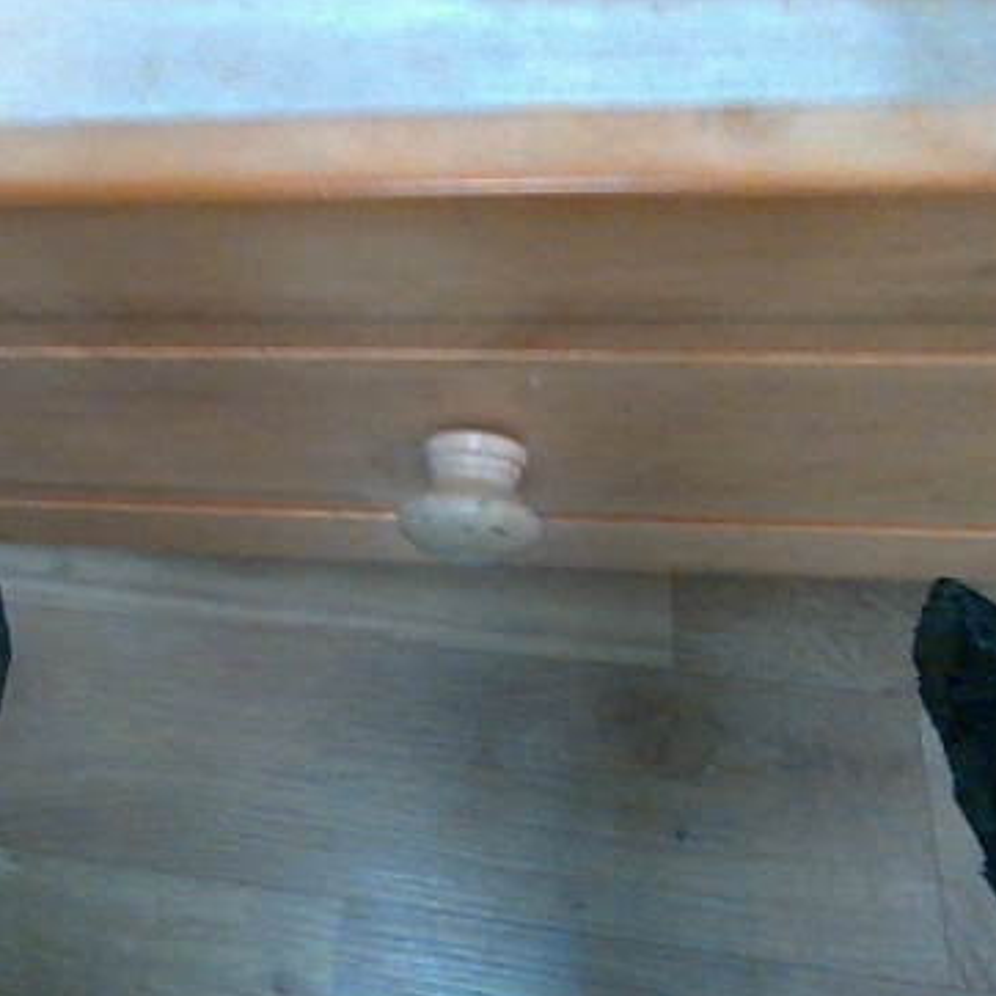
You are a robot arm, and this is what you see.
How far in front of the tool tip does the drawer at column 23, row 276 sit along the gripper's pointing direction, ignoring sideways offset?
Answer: Estimated 7.1 cm.
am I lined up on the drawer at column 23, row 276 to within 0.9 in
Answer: No
